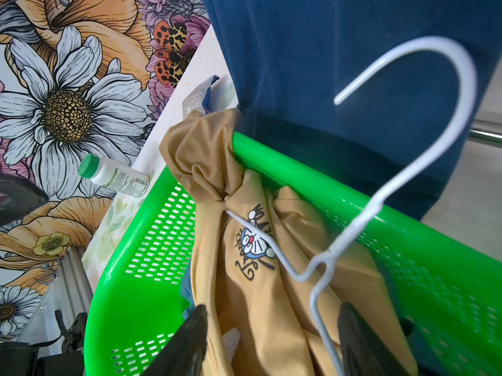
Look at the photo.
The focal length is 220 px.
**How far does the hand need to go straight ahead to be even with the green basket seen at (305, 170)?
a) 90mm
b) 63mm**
a)

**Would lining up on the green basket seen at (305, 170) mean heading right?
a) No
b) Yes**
b)

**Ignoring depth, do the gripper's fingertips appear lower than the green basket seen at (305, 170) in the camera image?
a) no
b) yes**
b)

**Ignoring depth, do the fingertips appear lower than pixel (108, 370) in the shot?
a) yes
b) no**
b)

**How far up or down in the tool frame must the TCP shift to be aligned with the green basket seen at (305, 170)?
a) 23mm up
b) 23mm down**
a)

